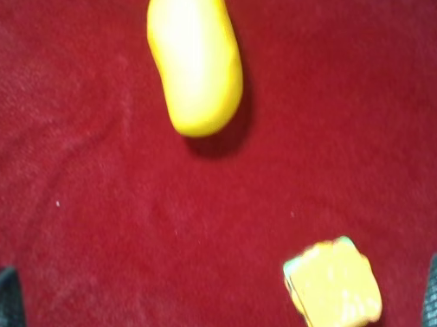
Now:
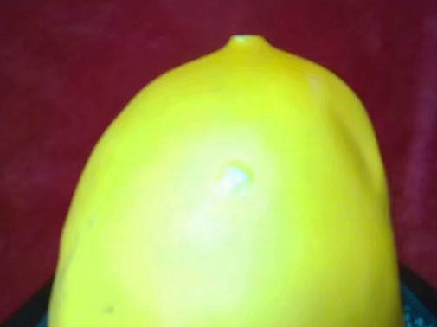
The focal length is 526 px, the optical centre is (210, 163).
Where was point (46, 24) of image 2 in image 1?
out of view
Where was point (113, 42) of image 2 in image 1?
out of view
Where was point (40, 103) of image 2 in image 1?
out of view
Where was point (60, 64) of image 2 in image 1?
out of view
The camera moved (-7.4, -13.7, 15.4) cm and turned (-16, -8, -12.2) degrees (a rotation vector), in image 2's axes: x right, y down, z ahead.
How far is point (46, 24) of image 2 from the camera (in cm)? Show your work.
Same point in image 1: out of view, so can't triangulate
Depth by eye ≈ 23.3 cm
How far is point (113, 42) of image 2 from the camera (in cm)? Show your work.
Same point in image 1: out of view, so can't triangulate
Depth by eye ≈ 23.0 cm
